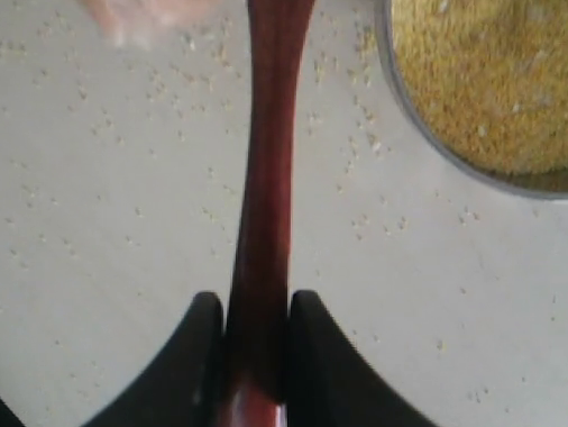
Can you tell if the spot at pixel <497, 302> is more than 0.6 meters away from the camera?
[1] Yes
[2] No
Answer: [2] No
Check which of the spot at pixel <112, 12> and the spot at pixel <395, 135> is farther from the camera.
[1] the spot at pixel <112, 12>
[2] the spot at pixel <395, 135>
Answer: [2] the spot at pixel <395, 135>
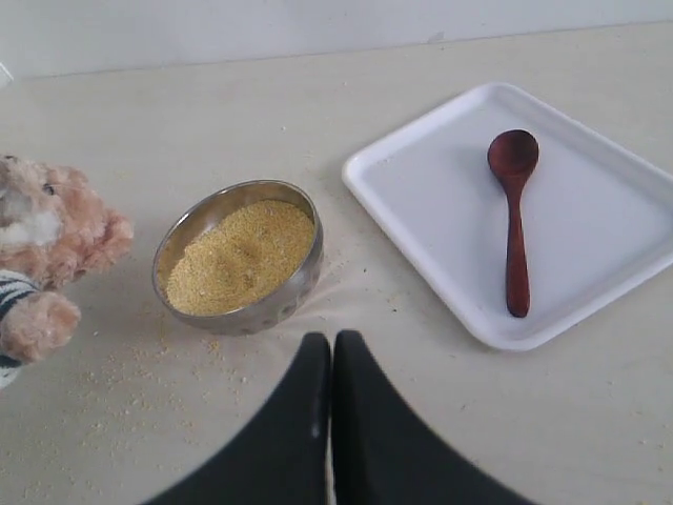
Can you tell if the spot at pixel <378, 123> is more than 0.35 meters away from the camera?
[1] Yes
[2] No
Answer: [1] Yes
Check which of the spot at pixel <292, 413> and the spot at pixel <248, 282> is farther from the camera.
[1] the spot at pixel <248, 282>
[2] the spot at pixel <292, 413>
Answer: [1] the spot at pixel <248, 282>
